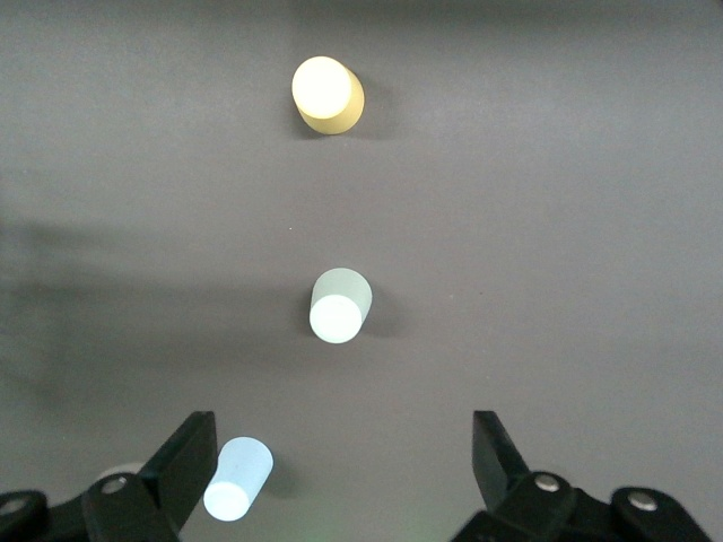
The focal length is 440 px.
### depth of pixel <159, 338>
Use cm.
57.6 cm

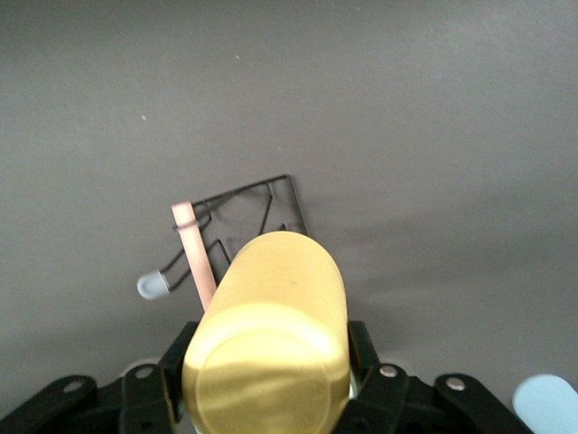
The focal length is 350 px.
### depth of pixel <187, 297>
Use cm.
44.1 cm

